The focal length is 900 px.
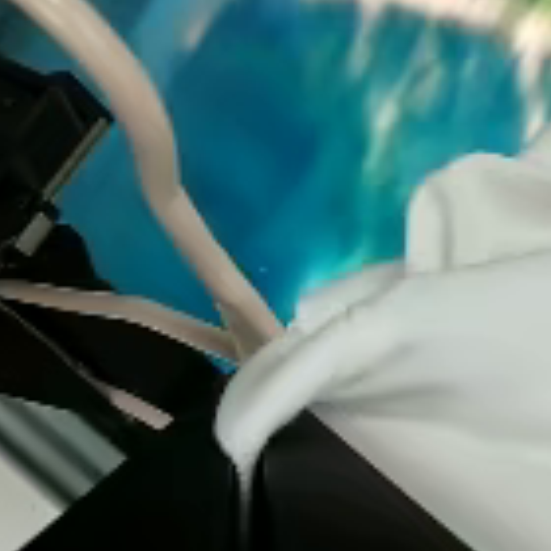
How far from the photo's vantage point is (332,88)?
48.8 centimetres

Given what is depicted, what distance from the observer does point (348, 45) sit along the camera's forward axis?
48.7 centimetres

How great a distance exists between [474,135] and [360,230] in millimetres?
74

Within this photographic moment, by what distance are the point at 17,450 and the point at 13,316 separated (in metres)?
0.24

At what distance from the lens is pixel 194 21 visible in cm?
51.7

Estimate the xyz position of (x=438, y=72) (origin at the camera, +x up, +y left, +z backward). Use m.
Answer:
(0.104, -0.084, -0.471)

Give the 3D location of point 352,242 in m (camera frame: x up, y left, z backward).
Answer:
(0.017, -0.040, -0.471)

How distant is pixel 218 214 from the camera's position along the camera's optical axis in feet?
1.62

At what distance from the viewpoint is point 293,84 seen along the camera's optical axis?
0.49 metres

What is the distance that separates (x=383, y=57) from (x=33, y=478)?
294 mm

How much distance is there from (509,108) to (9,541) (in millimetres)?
348

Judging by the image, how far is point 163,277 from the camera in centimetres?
49.7

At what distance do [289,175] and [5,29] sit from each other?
20.8 cm

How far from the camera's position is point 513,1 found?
18.11 inches

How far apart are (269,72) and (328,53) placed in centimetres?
3.4

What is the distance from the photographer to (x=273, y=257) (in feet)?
1.58

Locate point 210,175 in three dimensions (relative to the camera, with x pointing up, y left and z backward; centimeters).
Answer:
(5.6, 3.6, -50.0)

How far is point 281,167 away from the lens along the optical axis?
0.49 m
